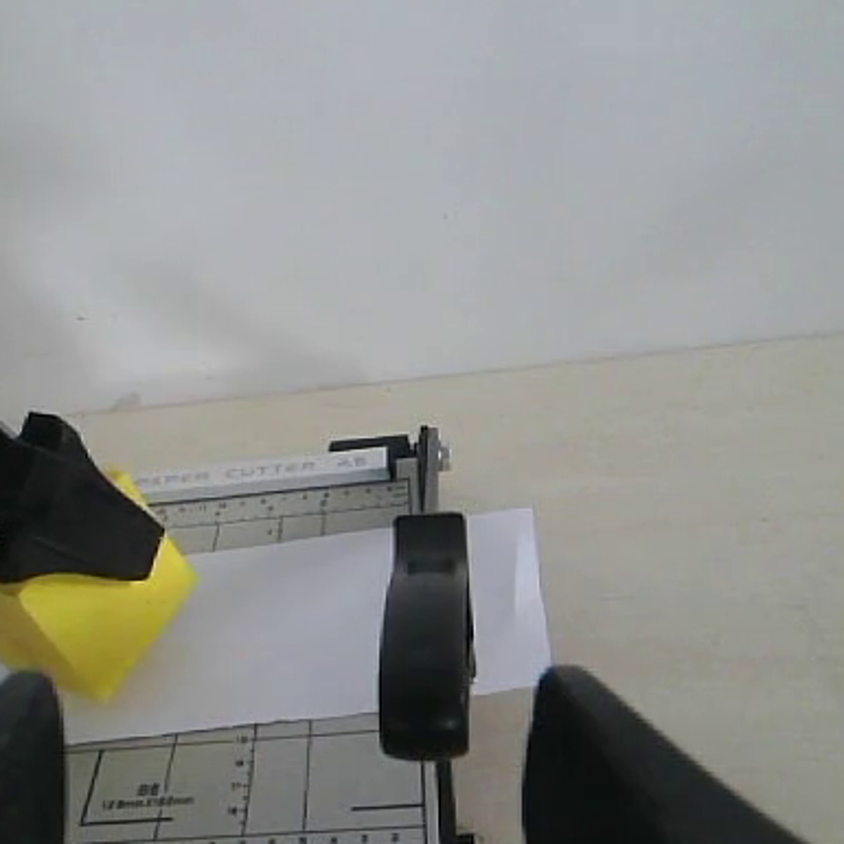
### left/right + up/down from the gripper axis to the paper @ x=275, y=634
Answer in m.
left 0.006, down 0.148

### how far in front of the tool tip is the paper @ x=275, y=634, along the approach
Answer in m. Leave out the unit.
0.280

